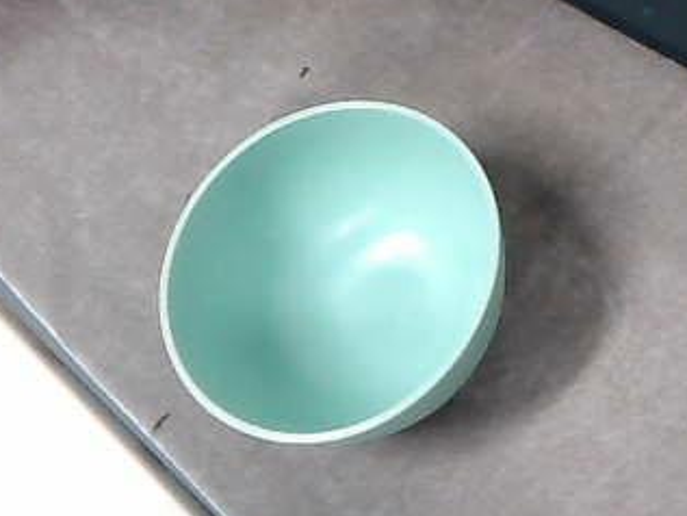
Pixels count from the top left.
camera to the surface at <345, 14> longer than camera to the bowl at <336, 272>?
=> Yes.
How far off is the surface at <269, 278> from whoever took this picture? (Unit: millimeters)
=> 375 mm.
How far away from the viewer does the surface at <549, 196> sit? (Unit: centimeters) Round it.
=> 36 cm.
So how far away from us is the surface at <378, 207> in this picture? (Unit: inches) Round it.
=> 15 in.
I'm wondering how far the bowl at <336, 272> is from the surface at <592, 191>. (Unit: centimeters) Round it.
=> 10 cm.
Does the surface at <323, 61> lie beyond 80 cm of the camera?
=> No.
